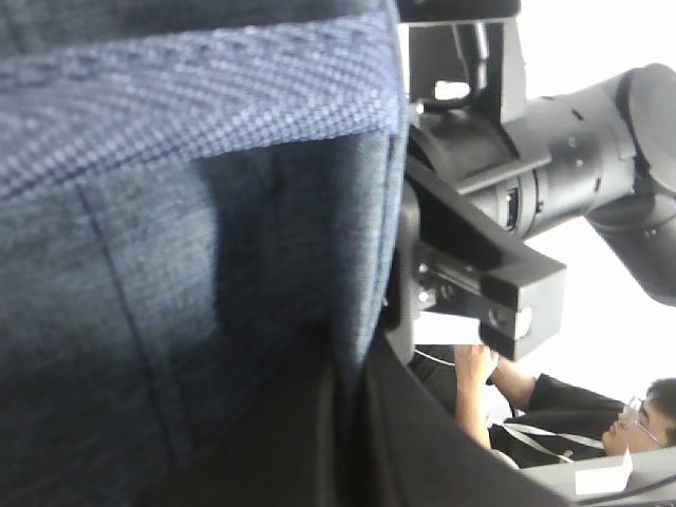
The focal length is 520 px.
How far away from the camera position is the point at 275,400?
0.273ft

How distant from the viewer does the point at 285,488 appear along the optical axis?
0.06 m

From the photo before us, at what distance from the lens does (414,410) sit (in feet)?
0.27

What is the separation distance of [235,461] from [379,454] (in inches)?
0.76

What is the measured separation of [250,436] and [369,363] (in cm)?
3.1

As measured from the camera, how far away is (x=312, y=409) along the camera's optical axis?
0.08 m

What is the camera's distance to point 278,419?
0.253 ft

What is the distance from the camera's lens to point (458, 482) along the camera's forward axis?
2.42 inches

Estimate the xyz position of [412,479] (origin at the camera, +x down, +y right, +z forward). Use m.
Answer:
(0.029, 0.009, 0.062)

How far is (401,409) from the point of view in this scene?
0.08 meters

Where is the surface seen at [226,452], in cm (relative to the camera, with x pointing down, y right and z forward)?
(2.8, -1.4, 6.7)

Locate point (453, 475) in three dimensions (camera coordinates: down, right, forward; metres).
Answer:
(0.029, 0.014, 0.063)

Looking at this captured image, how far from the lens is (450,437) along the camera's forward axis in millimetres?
74

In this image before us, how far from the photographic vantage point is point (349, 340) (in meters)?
0.10
